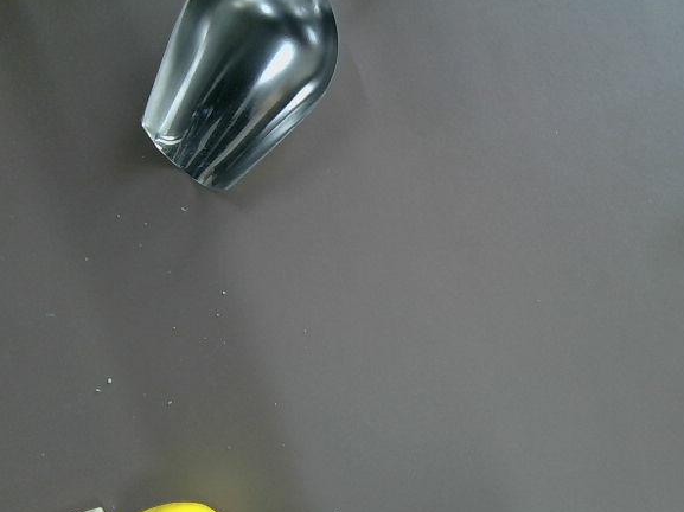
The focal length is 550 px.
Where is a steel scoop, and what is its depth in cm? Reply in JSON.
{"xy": [249, 62], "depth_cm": 33.6}
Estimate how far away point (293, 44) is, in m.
0.336
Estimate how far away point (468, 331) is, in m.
0.386
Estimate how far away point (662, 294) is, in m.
0.386
